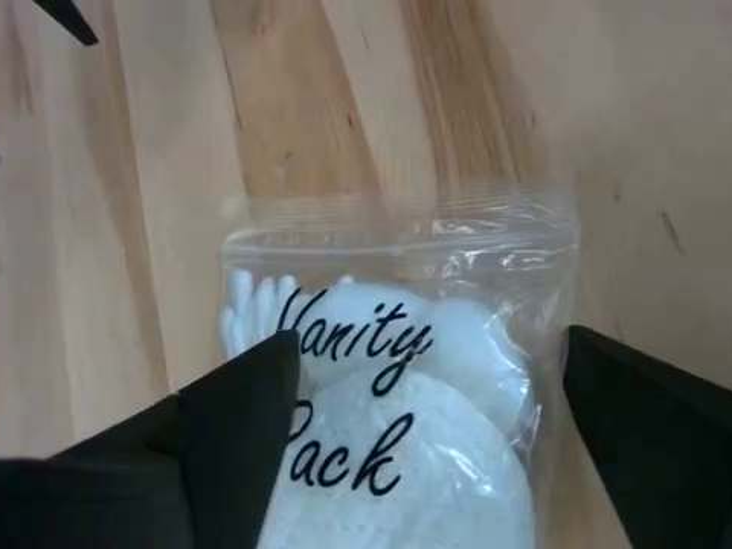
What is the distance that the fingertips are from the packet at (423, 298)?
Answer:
1.7 cm.
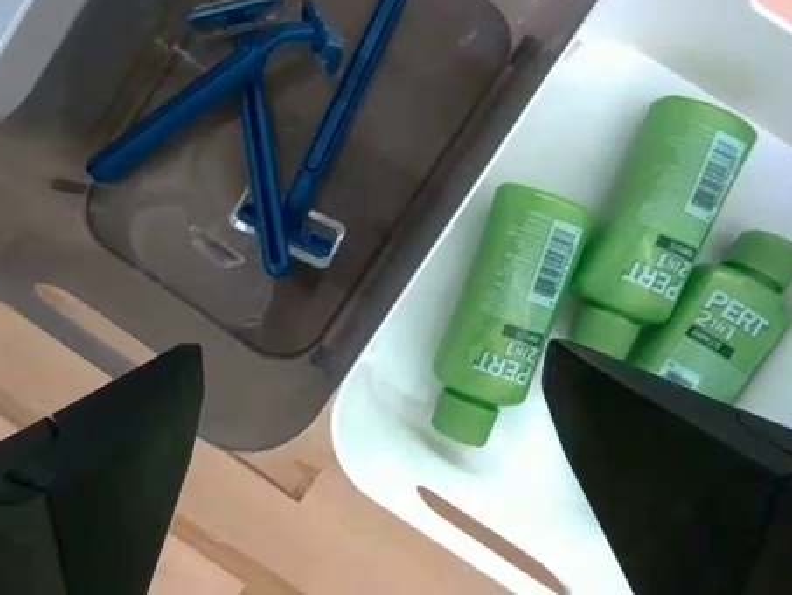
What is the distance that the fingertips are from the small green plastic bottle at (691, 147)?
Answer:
16.1 cm.
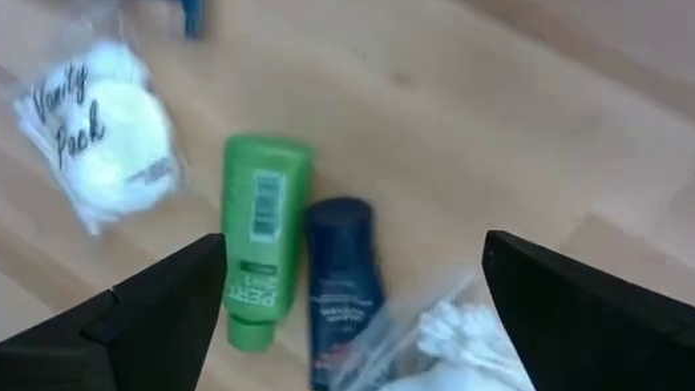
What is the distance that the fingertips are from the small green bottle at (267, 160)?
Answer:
7.7 cm.
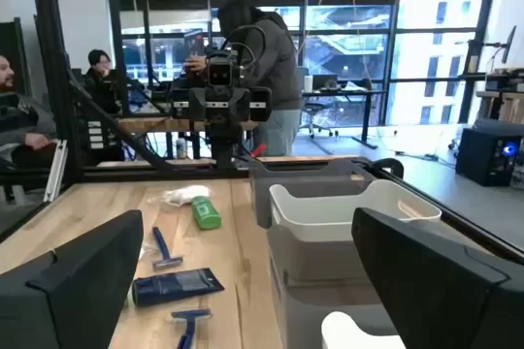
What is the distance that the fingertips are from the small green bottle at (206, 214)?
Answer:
41.9 cm.
